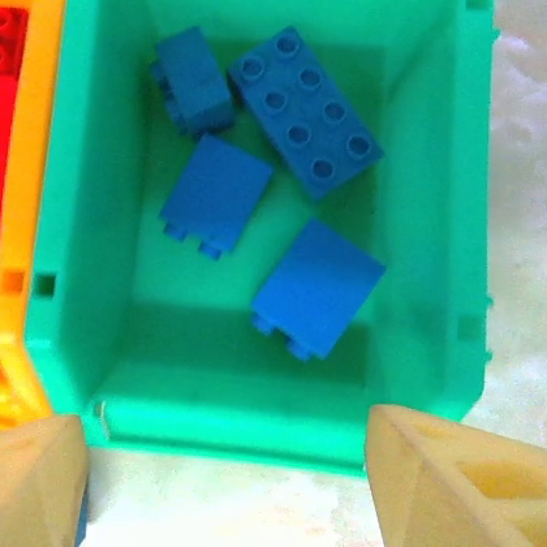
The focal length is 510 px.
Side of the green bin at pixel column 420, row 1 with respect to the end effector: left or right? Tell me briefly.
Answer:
Right, I think.
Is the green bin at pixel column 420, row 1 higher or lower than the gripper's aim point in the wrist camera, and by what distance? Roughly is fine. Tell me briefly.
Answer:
Shift 0.07m up to line up.
